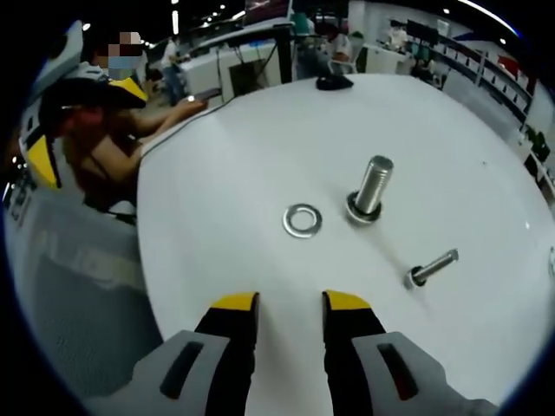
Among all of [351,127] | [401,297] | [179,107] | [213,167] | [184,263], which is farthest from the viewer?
[179,107]

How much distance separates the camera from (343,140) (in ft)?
0.78

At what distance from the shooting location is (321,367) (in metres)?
0.10

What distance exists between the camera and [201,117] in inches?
13.02

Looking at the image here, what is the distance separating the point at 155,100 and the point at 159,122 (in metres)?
4.33

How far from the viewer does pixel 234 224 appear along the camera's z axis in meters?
0.18

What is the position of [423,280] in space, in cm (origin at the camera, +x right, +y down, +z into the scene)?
(11.5, 5.6, 11.1)

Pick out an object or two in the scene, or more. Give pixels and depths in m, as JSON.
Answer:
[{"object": "thin small bolt", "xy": [431, 268], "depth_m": 0.101}, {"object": "large bolt", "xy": [372, 190], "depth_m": 0.133}, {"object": "loose washer", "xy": [303, 219], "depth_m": 0.173}]

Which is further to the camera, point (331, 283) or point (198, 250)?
point (198, 250)

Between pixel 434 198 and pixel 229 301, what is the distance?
0.24 m

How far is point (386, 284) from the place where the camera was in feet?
0.43

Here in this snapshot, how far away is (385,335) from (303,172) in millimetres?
182

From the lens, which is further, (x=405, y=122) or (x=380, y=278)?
(x=405, y=122)

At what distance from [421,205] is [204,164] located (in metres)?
0.28

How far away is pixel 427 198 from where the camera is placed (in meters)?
0.17

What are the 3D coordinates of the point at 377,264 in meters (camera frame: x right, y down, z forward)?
(0.082, 0.046, 0.141)

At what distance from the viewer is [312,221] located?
0.17 m

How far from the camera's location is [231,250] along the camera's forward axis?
6.36 inches
